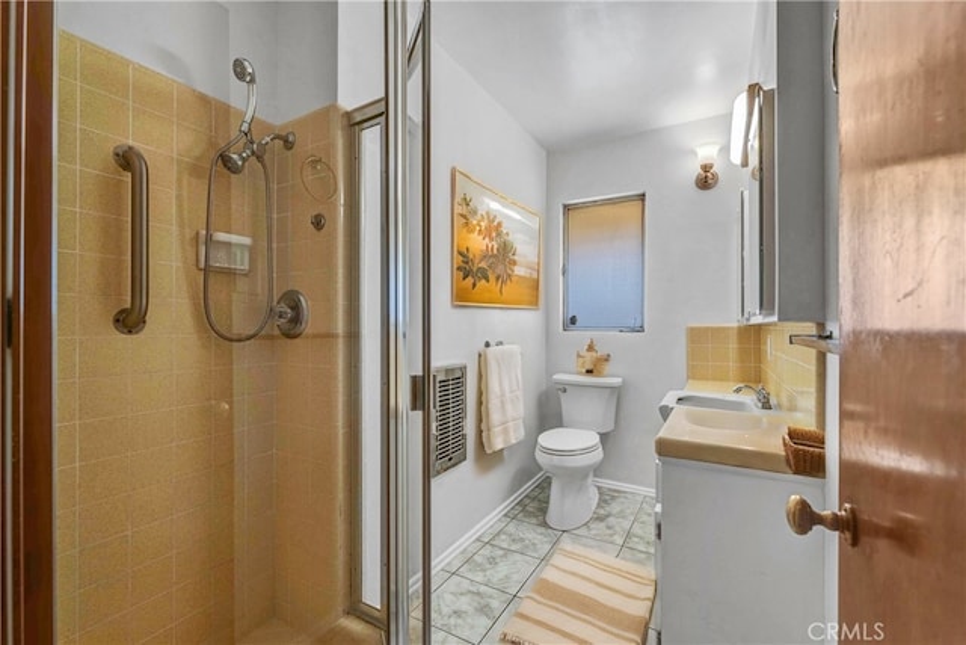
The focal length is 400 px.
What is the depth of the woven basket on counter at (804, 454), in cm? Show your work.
Endpoints: (804, 427), (804, 475)
Real span ≈ 12.8 cm
Span in the image = 475 - 427 = 48 px
Distance = focal length * real span / span in the image = 400 * 12.8 / 48 = 106.7 cm
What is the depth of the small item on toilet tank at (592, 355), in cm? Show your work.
Endpoints: (592, 339), (592, 375)
Real span ≈ 26.4 cm
Span in the image = 375 - 339 = 36 px
Distance = focal length * real span / span in the image = 400 * 26.4 / 36 = 293.3 cm
